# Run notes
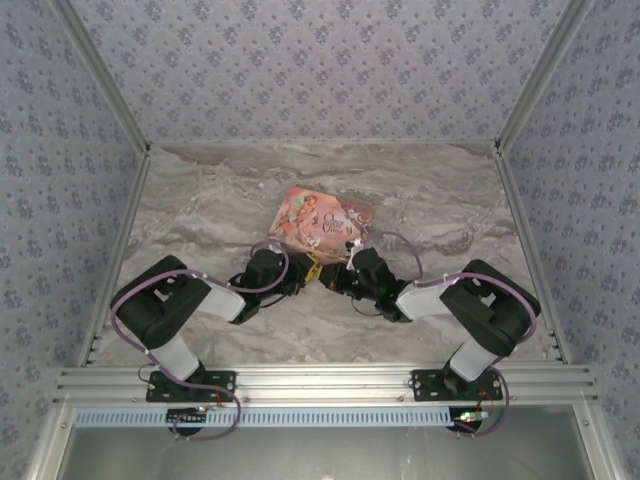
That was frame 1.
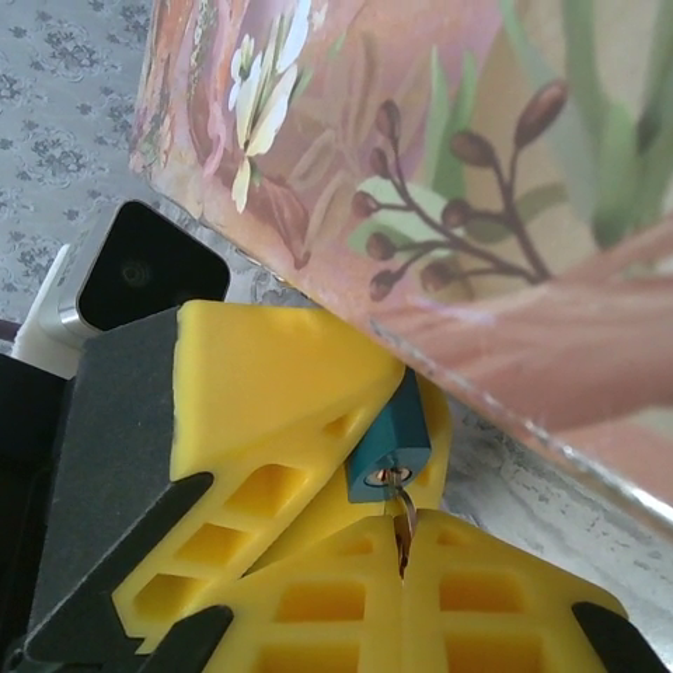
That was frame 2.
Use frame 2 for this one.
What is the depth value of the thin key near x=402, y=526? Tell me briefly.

Relative to the camera, the thin key near x=402, y=526 sits at a depth of 8.6 cm.

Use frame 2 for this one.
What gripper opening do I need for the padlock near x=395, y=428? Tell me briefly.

In reality, the padlock near x=395, y=428 is 1.2 cm wide.

